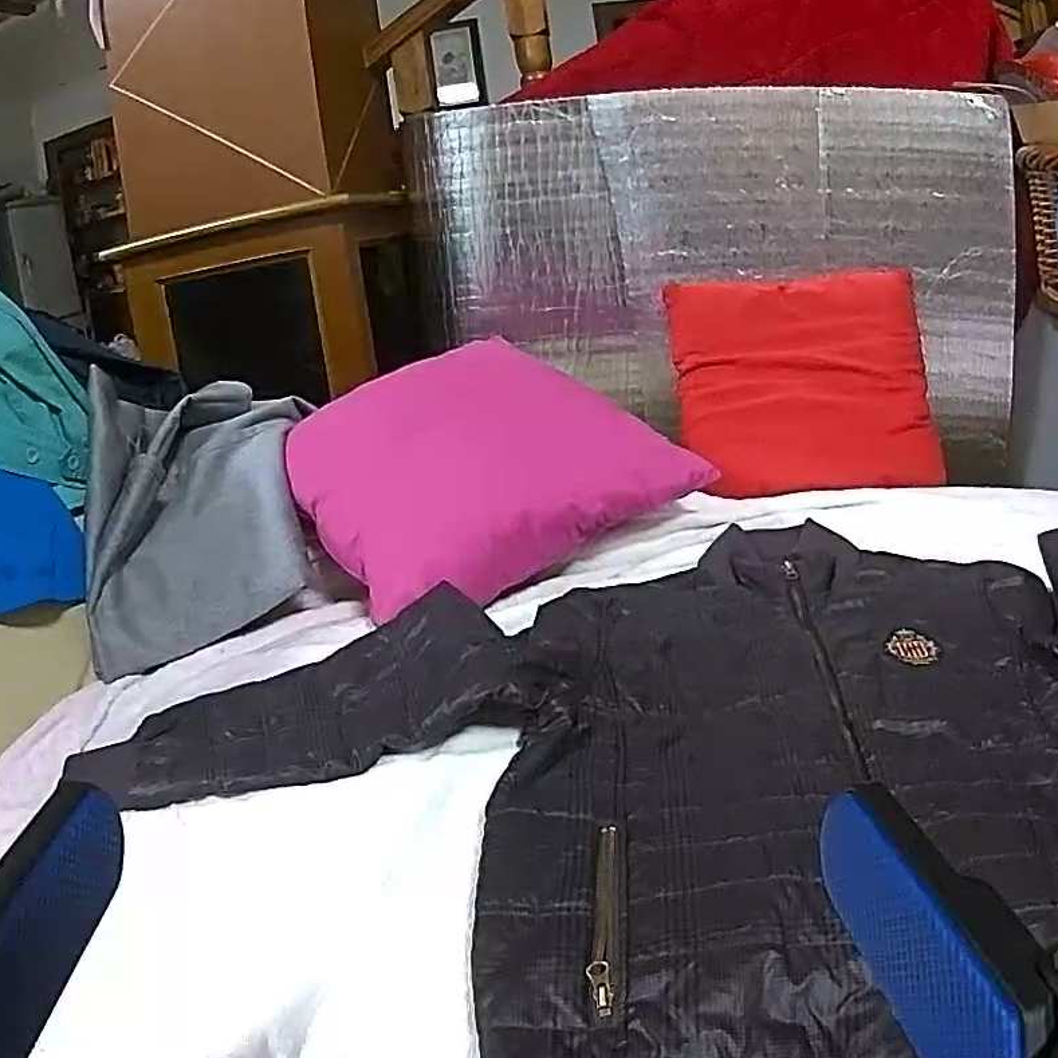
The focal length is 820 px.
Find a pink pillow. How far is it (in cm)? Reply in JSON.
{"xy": [469, 469], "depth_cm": 85.2}
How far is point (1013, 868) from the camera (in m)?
0.38
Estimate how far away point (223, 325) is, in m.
1.26
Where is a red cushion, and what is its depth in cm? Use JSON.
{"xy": [798, 384], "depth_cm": 112.7}
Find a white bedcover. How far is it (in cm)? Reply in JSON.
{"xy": [283, 929], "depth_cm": 47.6}
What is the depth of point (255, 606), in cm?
85.1
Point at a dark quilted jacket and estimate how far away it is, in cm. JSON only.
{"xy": [679, 1014], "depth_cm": 35.3}
